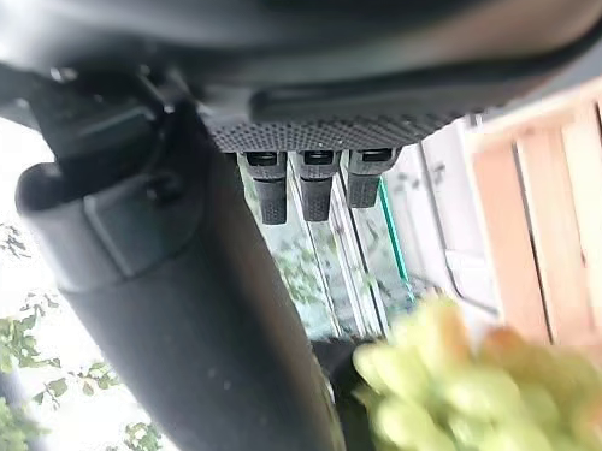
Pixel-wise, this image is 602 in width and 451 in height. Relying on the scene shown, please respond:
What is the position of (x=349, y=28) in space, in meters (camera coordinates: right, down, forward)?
(0.006, -0.024, 0.048)

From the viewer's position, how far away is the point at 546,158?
512mm

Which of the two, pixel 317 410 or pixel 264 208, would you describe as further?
pixel 264 208

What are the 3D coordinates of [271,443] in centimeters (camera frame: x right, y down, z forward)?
(-0.7, 5.1, 8.1)

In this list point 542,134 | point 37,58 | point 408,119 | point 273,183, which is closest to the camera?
point 37,58

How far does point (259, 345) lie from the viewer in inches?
2.85

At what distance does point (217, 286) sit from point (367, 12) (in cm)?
4.6

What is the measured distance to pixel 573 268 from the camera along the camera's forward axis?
1.728 feet

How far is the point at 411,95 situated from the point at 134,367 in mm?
67

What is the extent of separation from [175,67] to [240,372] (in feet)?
0.18

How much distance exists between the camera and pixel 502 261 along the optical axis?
532mm

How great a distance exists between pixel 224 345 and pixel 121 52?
0.166 ft

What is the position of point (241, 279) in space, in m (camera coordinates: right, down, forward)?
(-0.011, 0.010, 0.067)

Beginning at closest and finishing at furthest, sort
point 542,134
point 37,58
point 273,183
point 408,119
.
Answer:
1. point 37,58
2. point 408,119
3. point 273,183
4. point 542,134

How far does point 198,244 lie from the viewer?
2.31 inches

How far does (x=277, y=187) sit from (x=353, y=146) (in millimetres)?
61

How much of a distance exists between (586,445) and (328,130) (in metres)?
0.15

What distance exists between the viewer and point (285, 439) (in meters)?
0.08

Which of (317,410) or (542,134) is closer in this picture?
(317,410)

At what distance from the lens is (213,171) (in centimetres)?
6.1

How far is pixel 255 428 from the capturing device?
77mm

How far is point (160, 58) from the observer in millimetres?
51
